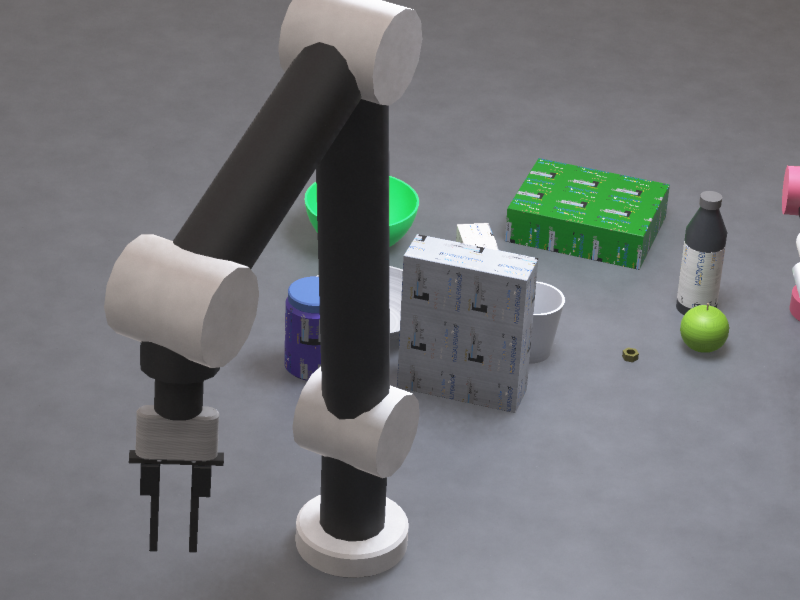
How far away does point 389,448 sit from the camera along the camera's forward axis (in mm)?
2552

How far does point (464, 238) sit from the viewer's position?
3211mm

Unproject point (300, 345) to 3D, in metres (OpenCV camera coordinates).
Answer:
(-0.130, 0.059, 2.933)

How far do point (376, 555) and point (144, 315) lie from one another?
609 mm

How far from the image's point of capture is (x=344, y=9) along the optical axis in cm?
224.7

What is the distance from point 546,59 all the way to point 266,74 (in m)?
0.48

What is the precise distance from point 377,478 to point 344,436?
85 millimetres

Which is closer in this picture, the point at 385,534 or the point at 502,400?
the point at 385,534

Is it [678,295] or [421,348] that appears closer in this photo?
[421,348]

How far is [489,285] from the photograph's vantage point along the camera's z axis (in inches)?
111.62

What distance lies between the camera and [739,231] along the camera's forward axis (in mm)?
3343

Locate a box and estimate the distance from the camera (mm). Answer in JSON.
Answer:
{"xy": [466, 322], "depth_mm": 2875}

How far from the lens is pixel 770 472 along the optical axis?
2.84 meters

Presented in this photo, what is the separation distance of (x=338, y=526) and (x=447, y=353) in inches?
14.57

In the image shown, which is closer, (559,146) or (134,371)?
(134,371)

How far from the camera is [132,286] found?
212.3cm

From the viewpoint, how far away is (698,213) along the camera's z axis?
10.078ft

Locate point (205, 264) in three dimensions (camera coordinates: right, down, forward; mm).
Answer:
(-183, -33, 2121)
